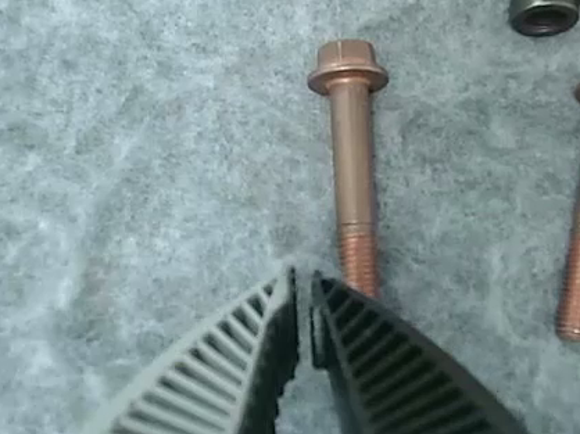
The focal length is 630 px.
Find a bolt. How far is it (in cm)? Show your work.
Pixel: (351, 158)
Edges: (341, 258), (349, 41)
Apparent size = sqrt((349 - 341)^2 + (258 - 41)^2) = 217 px
Real size ≈ 5.4 cm
Distance = focal length * real size / apparent size = 630 * 5.4 / 217 = 15.7 cm
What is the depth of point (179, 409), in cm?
9.1
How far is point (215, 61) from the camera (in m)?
0.16
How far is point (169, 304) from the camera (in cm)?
14.6
